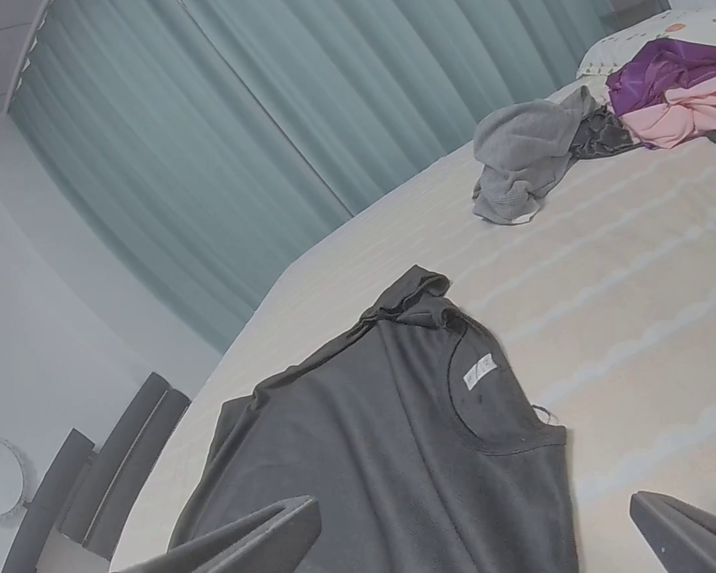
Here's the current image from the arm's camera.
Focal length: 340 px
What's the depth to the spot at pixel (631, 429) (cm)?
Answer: 13.8
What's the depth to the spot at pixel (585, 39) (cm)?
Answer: 114.3
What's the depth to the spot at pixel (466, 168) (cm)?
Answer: 86.7
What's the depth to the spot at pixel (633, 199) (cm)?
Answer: 28.7
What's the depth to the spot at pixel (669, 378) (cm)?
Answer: 13.9
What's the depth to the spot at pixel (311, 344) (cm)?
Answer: 61.7
